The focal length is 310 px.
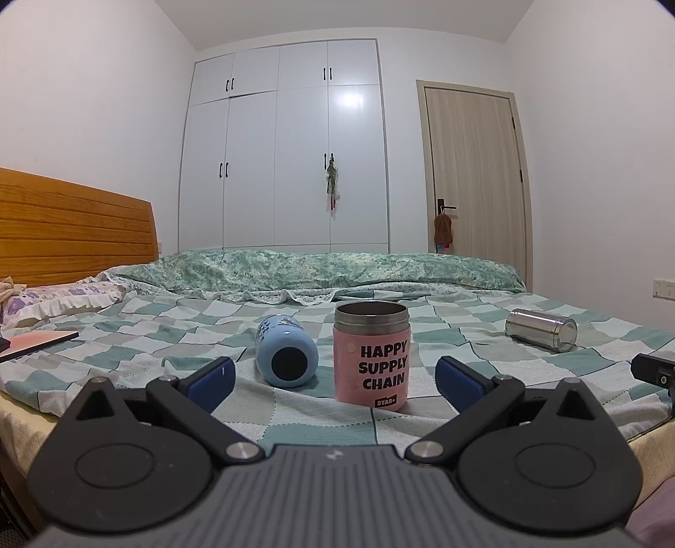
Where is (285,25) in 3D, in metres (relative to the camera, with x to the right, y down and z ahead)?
(-0.475, -2.366, 2.169)

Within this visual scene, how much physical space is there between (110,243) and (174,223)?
93.5cm

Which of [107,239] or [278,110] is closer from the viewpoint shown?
[107,239]

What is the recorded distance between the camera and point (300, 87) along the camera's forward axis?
2.30m

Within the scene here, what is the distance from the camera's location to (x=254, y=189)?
2381 millimetres

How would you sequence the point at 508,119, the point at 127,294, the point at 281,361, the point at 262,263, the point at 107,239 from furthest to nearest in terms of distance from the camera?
the point at 508,119
the point at 107,239
the point at 262,263
the point at 127,294
the point at 281,361

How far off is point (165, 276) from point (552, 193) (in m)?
2.61

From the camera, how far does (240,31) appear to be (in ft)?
7.14

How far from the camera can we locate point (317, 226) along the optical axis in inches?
93.10

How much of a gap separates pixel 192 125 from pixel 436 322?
2.73m

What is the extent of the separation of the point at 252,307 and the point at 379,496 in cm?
98.0

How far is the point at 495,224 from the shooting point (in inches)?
89.83

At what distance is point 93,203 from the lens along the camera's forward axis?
1345 mm

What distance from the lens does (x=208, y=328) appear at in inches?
28.06

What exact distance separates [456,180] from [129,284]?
230.0 centimetres

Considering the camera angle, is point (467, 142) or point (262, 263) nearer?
point (262, 263)

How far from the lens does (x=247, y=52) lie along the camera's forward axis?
230.4 centimetres

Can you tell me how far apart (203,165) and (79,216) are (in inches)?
53.48

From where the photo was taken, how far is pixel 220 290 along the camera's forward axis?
117.5 centimetres

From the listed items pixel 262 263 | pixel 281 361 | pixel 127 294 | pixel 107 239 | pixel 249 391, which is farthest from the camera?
pixel 107 239

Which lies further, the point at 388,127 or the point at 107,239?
the point at 388,127

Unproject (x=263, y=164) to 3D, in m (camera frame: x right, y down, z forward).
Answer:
(-0.588, -0.936, 2.363)

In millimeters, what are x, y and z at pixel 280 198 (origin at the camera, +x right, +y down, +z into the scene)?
(-442, -646, 2370)
